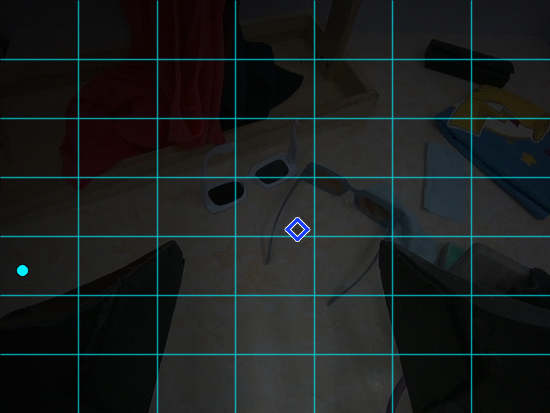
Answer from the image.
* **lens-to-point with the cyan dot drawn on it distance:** 39 centimetres
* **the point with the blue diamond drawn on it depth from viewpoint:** 47 centimetres
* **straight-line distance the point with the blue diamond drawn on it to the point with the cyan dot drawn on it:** 34 centimetres
